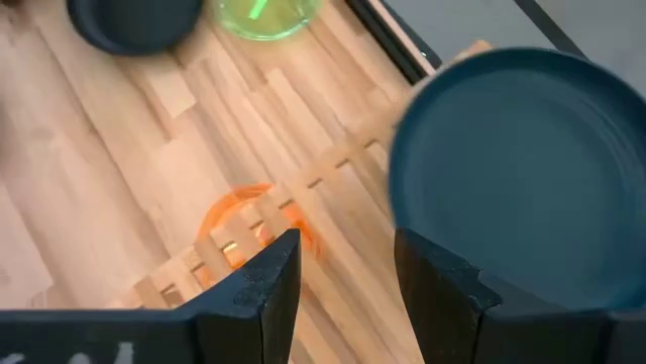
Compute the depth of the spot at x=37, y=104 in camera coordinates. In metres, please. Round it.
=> about 0.45m
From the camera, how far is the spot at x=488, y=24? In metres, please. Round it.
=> about 1.39m
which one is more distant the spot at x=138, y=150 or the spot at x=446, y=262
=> the spot at x=138, y=150
